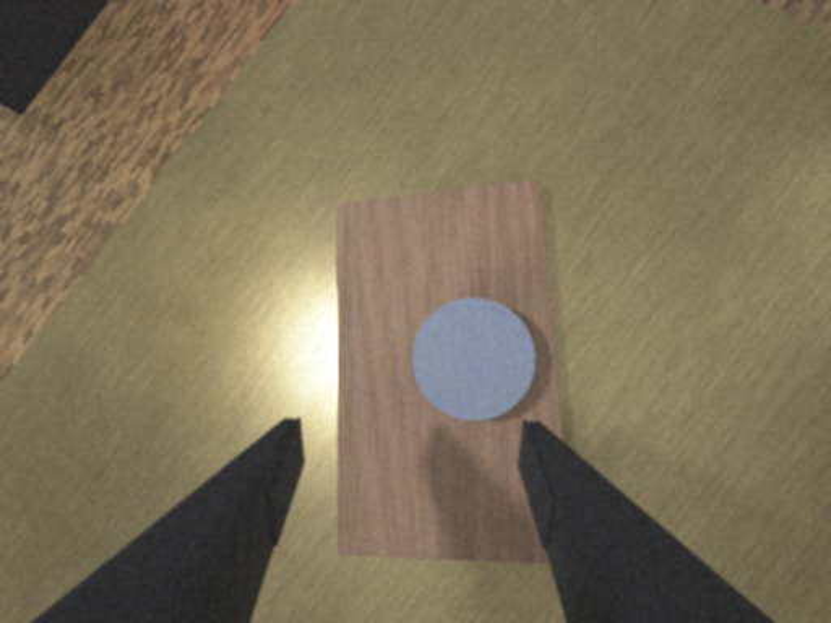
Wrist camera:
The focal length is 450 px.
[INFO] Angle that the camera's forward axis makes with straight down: 16°
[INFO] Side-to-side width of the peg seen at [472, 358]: 4.6 centimetres
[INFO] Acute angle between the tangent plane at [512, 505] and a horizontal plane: 0°
